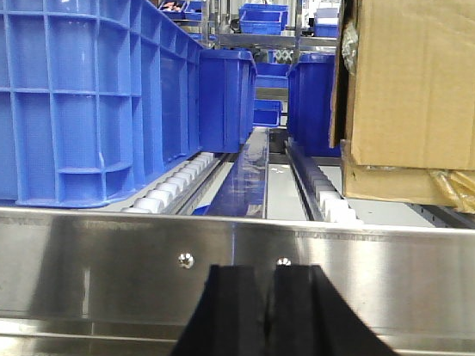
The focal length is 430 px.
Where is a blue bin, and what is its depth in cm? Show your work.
Location: (311, 76)
Edge pixels: (308, 54), (314, 154)
Apparent size = √((314 − 308)² + (154 − 54)²) = 100 px
Actual size ≈ 17.3 cm
Depth = focal length × actual size / apparent size = 430 × 17.3 / 100 = 74.4 cm
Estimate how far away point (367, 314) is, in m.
0.247
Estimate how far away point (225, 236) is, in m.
0.242
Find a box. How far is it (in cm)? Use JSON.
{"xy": [435, 116], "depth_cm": 39.7}
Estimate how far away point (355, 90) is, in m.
0.404
